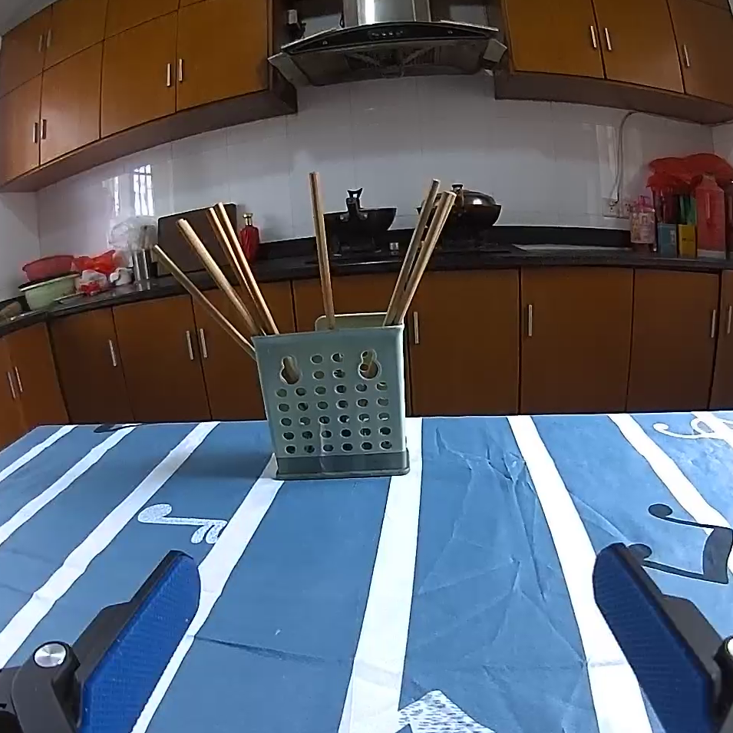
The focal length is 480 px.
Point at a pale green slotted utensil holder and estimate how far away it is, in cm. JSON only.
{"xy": [336, 420], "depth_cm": 42.3}
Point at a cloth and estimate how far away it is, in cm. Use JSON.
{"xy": [400, 708], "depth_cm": 20.9}
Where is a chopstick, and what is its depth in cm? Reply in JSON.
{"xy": [229, 292], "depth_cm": 36.8}
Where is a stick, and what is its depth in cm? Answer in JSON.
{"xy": [404, 275], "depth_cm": 36.2}
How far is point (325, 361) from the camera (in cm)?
39.8
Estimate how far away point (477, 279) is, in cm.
146.7
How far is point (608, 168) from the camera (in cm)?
177.0
